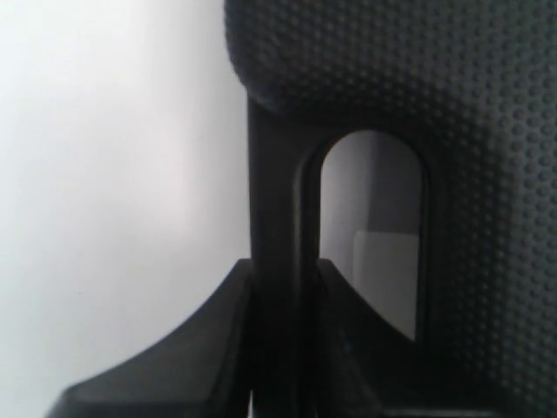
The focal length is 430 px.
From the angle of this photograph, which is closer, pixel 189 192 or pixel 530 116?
pixel 530 116

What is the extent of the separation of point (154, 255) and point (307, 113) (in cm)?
10.6

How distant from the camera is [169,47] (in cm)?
14.3

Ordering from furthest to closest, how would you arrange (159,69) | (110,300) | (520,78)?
(110,300)
(159,69)
(520,78)

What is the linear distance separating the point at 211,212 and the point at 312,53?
0.092m

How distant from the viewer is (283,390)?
3.86 inches

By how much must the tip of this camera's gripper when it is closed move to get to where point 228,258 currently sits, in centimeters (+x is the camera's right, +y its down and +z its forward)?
(-1.9, -1.0, 3.0)

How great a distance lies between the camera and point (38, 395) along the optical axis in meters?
0.185

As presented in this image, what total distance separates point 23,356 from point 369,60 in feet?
0.633

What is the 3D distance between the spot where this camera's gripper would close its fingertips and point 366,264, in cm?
3.4

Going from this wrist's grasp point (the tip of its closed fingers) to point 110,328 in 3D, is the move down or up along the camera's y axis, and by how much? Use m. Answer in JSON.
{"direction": "down", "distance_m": 0.020}

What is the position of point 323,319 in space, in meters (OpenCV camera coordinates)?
(0.009, 0.026, 0.087)

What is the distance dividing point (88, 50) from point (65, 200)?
5.6 cm

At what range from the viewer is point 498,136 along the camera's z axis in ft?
0.208

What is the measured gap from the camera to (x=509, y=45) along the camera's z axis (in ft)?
0.202

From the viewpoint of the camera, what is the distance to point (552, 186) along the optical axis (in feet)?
0.209

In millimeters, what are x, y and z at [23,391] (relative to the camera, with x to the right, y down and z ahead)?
(-110, 87, 187)

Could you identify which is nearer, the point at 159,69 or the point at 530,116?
the point at 530,116

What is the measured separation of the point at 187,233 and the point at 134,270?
0.088ft

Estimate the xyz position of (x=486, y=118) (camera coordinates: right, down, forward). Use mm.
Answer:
(31, -11, 63)

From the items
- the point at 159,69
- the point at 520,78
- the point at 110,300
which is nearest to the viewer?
the point at 520,78

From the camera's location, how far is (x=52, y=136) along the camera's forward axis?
0.526 ft

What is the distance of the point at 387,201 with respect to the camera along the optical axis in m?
0.134

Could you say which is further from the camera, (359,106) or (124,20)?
(124,20)

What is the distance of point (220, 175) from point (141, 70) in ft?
0.148

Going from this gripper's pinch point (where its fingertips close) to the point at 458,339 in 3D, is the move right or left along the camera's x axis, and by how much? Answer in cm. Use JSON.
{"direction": "right", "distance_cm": 2.9}

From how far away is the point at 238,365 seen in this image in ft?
0.227
